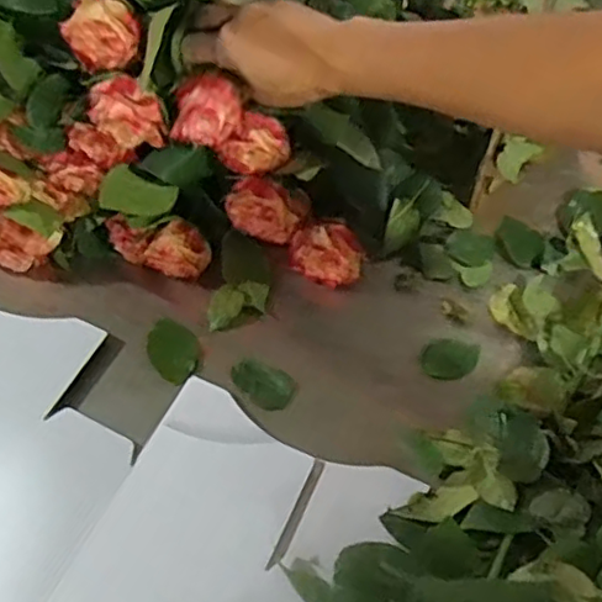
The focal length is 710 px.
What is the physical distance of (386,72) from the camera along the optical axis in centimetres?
41.8

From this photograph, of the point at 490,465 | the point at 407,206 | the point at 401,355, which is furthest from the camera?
the point at 407,206

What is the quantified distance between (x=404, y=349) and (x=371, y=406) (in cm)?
5.3

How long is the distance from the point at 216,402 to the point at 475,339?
8.05 inches

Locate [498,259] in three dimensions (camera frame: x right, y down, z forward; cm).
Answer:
(16.3, -3.4, 58.9)

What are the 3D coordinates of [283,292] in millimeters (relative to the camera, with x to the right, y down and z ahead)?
(-14, -6, 578)

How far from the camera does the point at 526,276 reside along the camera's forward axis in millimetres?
583

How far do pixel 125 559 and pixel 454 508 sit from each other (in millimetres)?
217

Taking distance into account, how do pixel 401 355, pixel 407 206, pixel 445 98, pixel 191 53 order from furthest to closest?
pixel 407 206, pixel 401 355, pixel 191 53, pixel 445 98

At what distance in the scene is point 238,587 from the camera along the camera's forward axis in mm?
445

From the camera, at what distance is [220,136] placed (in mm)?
495

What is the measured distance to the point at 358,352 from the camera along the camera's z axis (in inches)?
21.64

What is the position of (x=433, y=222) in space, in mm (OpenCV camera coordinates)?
(114, -67, 614)

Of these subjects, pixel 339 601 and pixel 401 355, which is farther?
pixel 401 355

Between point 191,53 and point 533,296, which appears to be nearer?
point 191,53

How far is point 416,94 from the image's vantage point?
0.412 metres

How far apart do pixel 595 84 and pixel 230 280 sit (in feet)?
1.070

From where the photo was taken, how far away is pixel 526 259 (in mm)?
592

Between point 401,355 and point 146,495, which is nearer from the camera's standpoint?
point 146,495

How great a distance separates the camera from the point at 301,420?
521 mm

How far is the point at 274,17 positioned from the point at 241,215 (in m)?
0.143

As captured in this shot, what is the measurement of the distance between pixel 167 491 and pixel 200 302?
0.157 meters

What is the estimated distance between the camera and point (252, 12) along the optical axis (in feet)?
1.506
